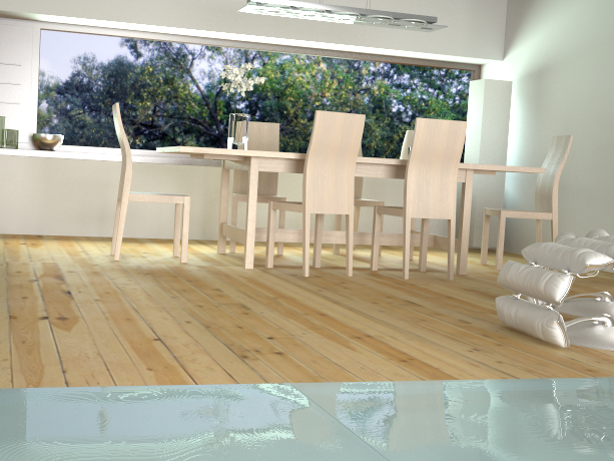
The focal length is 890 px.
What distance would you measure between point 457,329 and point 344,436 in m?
1.78

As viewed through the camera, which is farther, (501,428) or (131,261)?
(131,261)

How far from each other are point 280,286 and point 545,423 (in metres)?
2.64

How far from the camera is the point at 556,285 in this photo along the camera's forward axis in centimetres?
353

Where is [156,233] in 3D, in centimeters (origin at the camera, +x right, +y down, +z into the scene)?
(-128, 2, 752)

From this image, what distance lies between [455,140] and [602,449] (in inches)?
142

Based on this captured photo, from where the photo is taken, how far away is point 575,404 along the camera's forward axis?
2686mm

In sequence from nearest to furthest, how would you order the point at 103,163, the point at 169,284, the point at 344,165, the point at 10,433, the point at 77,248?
the point at 10,433, the point at 169,284, the point at 344,165, the point at 77,248, the point at 103,163

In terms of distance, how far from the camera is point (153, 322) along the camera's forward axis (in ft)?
11.8

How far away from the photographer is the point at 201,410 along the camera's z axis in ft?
7.70

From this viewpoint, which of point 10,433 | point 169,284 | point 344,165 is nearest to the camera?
point 10,433

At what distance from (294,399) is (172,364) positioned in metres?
0.53

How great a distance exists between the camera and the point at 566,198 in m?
7.50

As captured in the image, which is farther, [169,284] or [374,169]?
[374,169]

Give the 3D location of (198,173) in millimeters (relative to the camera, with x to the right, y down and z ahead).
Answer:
(-932, -487, 7604)

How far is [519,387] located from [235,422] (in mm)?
1046

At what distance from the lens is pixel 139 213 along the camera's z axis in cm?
746

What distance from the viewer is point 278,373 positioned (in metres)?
2.84

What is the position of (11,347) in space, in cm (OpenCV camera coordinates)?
(-100, 39, 296)

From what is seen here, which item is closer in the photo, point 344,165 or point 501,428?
point 501,428

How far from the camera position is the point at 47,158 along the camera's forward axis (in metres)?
7.18

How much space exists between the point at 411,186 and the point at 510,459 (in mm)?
3648

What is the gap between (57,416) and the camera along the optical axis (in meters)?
2.21
